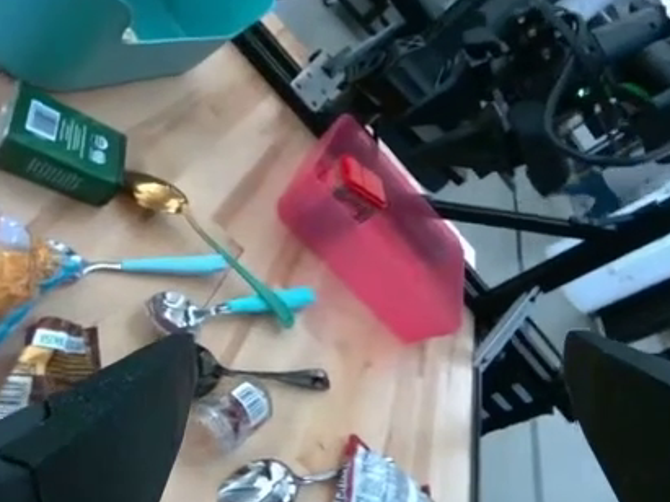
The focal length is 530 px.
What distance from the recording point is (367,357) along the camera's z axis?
0.561 m

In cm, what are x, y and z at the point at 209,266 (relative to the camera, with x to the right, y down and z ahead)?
(-10.4, 1.3, 43.6)

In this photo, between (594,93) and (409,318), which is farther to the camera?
(409,318)

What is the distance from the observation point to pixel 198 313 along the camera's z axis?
1.340ft

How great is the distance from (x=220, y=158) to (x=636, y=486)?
0.504 m

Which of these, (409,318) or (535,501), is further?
(535,501)

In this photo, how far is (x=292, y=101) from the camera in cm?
70.7

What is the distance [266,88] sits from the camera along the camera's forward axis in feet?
2.259

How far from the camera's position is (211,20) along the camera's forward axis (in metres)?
0.574

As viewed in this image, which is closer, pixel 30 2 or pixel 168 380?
pixel 168 380

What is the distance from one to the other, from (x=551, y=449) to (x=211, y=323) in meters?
3.034

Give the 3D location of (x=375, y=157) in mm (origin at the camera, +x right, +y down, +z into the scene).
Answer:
(53, -123, 695)

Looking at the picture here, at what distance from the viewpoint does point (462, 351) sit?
73.7cm

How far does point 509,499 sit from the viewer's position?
7.607 feet

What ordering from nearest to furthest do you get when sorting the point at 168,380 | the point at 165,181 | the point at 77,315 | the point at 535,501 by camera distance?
the point at 168,380 < the point at 77,315 < the point at 165,181 < the point at 535,501

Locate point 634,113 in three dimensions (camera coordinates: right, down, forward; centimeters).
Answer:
(20.8, -9.6, 36.6)

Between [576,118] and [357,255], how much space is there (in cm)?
25.5

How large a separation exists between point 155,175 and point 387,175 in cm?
33.6

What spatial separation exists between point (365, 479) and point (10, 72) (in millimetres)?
419

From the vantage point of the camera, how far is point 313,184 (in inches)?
21.02

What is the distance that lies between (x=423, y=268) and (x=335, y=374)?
10.72 inches

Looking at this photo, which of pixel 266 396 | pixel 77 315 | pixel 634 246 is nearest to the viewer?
pixel 77 315

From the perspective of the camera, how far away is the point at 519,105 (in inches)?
14.70
